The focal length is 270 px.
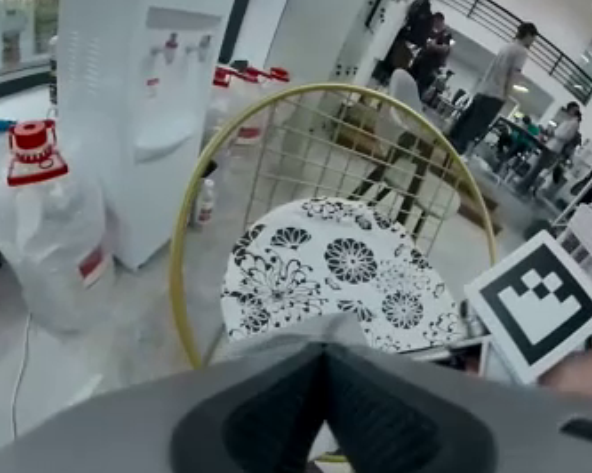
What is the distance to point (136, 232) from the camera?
0.724 m

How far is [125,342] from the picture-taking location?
688 millimetres

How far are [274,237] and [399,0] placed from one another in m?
2.512

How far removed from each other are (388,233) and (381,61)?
2.818 meters

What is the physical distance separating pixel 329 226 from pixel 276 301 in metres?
0.158

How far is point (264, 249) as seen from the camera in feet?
1.298

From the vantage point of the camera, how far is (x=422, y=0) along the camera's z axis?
6.855ft

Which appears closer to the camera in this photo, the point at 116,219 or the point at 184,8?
the point at 184,8

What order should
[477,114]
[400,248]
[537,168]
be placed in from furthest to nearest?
[537,168]
[477,114]
[400,248]

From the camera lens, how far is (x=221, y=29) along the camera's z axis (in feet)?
1.836

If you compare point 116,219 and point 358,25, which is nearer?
point 116,219

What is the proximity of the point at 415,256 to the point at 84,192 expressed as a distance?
713 mm

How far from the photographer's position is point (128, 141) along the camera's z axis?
0.528m

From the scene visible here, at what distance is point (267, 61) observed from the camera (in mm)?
1469

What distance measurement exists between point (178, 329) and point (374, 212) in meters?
0.374

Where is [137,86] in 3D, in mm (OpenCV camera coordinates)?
(-338, -305, 477)

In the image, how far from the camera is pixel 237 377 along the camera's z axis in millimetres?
81

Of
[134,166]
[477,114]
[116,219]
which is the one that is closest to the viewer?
[134,166]

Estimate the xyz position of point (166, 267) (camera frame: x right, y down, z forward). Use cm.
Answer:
(-44.0, 10.9, 88.3)

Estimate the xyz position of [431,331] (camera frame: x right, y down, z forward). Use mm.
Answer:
(236, 174, 434)

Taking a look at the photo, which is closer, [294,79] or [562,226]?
[294,79]

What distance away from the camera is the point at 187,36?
1.612 feet

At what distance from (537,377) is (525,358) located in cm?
1.3
